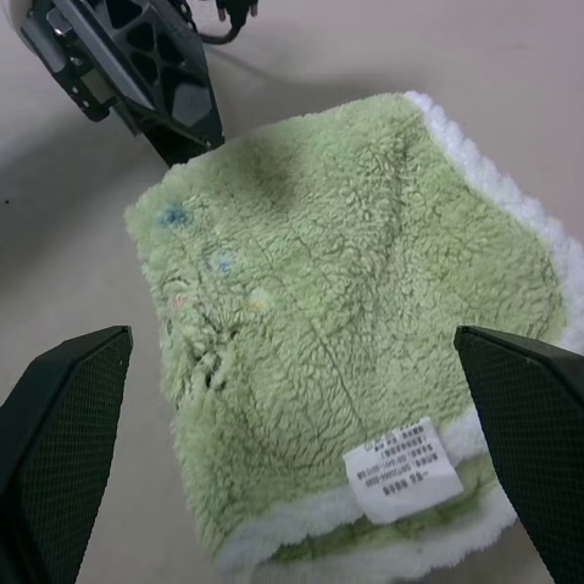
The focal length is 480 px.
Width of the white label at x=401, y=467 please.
~2.3 centimetres
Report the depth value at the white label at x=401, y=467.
~11.3 centimetres
